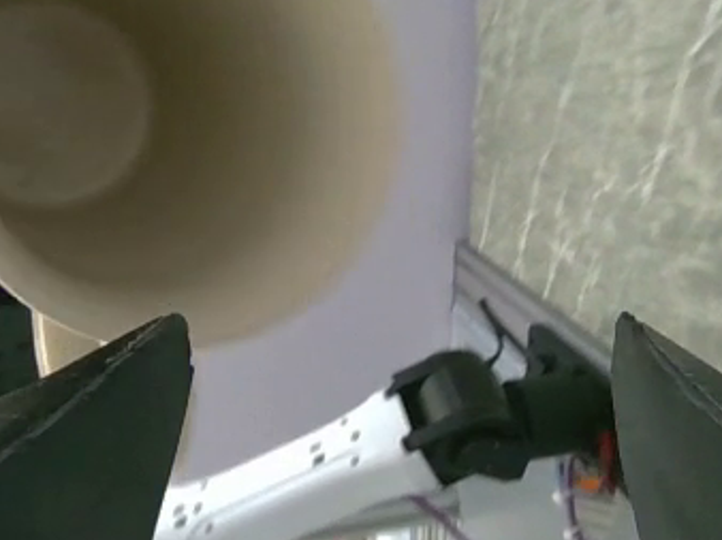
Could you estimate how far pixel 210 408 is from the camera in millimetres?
882

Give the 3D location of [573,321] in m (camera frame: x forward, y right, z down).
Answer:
(0.662, 0.170, 0.041)

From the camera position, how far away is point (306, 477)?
1.915ft

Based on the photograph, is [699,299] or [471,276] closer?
[699,299]

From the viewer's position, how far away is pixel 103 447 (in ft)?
0.372

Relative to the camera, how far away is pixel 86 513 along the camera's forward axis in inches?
4.28

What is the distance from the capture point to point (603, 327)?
2.025ft

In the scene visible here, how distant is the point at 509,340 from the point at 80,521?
26.87 inches

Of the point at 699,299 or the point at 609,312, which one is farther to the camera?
the point at 609,312

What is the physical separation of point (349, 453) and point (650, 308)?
22.7 centimetres

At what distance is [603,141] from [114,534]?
0.535m

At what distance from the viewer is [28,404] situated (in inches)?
4.10

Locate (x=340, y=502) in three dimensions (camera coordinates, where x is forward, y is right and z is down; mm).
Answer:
(587, -13, 160)

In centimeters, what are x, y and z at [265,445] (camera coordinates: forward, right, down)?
(91.3, -10.0, 18.6)

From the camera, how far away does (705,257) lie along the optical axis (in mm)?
491

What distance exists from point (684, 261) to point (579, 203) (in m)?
0.136

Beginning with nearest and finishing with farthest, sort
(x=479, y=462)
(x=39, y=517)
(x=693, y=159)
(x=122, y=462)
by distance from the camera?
(x=39, y=517) → (x=122, y=462) → (x=693, y=159) → (x=479, y=462)

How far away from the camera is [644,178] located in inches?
21.57

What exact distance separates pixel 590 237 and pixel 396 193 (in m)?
0.275

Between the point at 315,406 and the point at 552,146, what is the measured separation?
0.400 metres

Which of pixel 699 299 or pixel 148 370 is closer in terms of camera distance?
pixel 148 370

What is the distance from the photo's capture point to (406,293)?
35.25 inches

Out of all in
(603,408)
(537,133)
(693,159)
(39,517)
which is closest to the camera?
(39,517)
